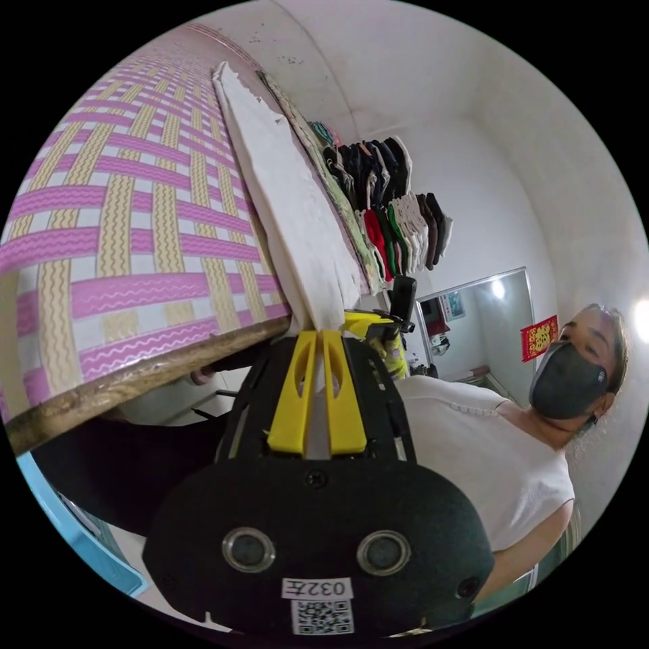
**Of the spot at pixel <372, 403> and the spot at pixel <489, 380>, which sits deeper in the scene? Reply in plain English.**
It's the spot at pixel <489, 380>.

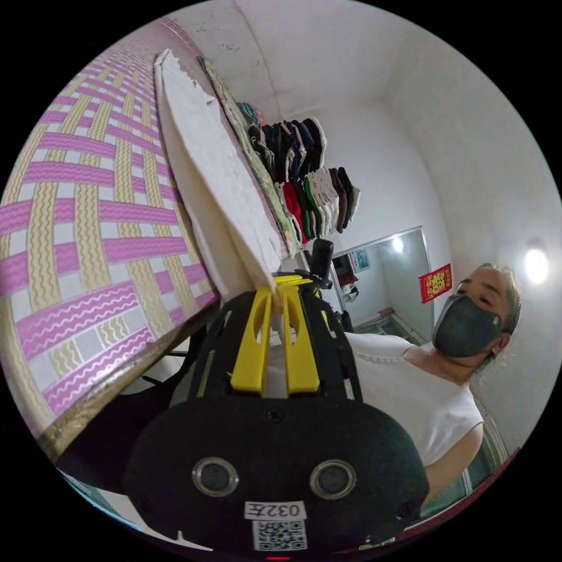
**Of the spot at pixel <373, 220> and the spot at pixel <175, 327>, which sits deeper in the scene? Reply in plain English.**
It's the spot at pixel <373, 220>.

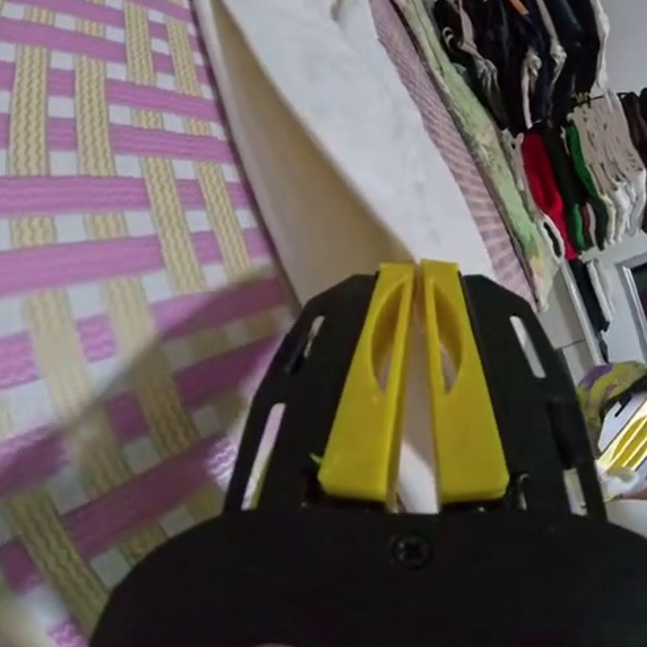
**Of the spot at pixel <212, 309> and the spot at pixel <633, 335>, which sits deeper in the scene? Reply in plain English.**
It's the spot at pixel <633, 335>.

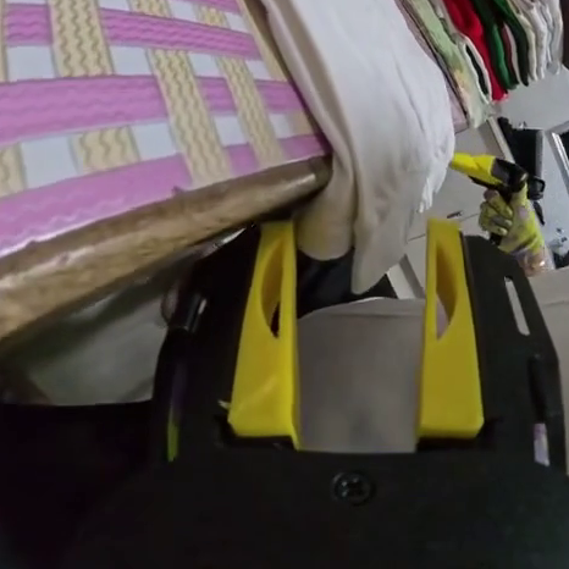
**Of the spot at pixel <457, 28> and the spot at pixel <125, 38>, which sits deeper in the scene? Reply in plain English.**
It's the spot at pixel <457, 28>.

